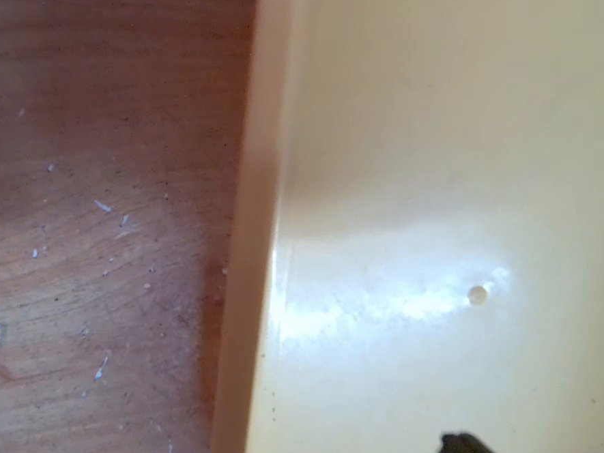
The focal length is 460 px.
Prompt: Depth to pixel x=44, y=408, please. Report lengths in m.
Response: Around 0.144 m.

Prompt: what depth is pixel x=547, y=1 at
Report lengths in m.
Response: Maybe 0.136 m.

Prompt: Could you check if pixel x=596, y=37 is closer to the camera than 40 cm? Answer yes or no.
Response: yes

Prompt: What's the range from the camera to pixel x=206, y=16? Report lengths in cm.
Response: Around 11.7 cm.

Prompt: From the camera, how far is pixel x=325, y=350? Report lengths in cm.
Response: 15.7 cm, roughly.

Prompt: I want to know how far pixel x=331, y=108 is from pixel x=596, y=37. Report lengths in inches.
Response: ~2.9 in

